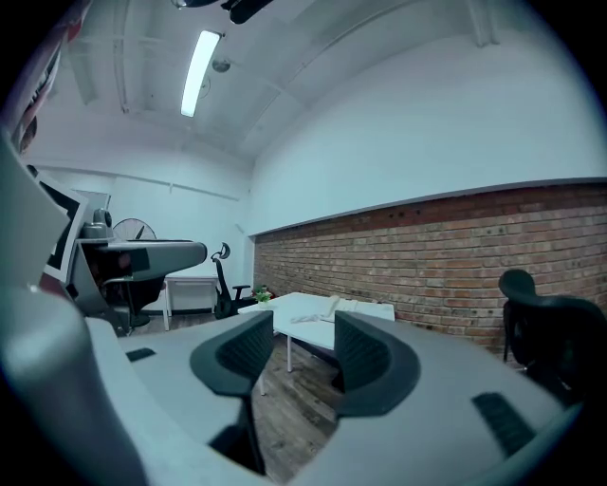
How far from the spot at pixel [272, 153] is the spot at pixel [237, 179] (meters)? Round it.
0.9m
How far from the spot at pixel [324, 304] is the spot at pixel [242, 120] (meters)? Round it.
2.8m
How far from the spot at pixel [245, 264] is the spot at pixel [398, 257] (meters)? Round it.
2.3m
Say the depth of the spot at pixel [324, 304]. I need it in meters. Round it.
0.9m
